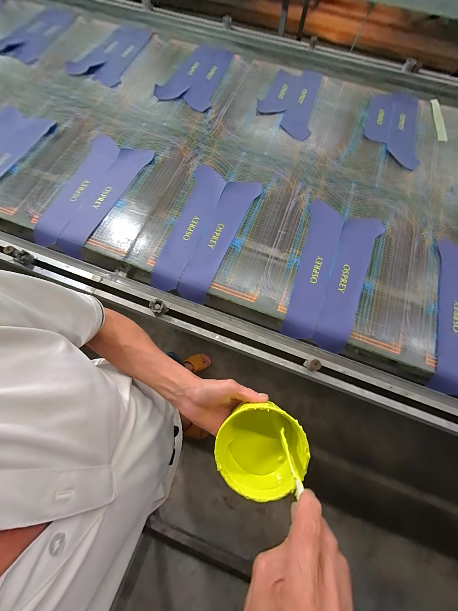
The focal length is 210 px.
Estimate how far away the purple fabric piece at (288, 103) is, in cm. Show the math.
Edge pixels: (310, 71), (295, 139)
Physical span ≈ 25.8 cm
Apparent span = sqrt((310 - 295)^2 + (139 - 71)^2) = 70 px
Depth = focal length * physical span / apparent span = 210 * 25.8 / 70 = 77.4 cm
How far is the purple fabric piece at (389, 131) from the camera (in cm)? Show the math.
Edge pixels: (405, 93), (405, 169)
Physical span ≈ 26.6 cm
Apparent span = 169 - 93 = 76 px
Depth = focal length * physical span / apparent span = 210 * 26.6 / 76 = 73.5 cm
